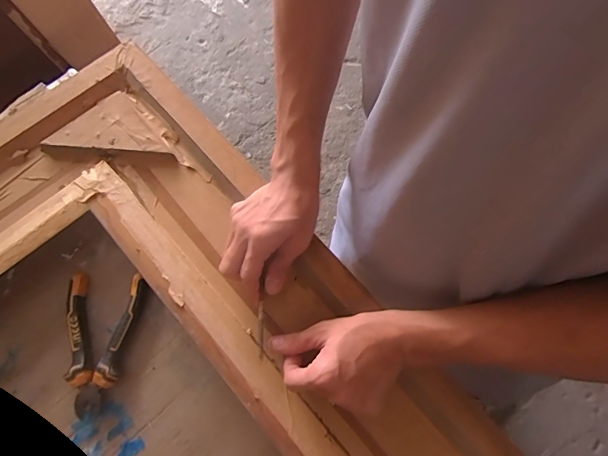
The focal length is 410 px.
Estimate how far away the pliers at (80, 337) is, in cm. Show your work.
Edges: (85, 273), (81, 420)
Actual size parallel to the image plane: about 15.7 cm
Size in pixels = sqrt((85 - 81)^2 + (420 - 273)^2) = 147 px
Distance from the camera = focal length * actual size / size in pixels = 410 * 15.7 / 147 = 43.8 cm
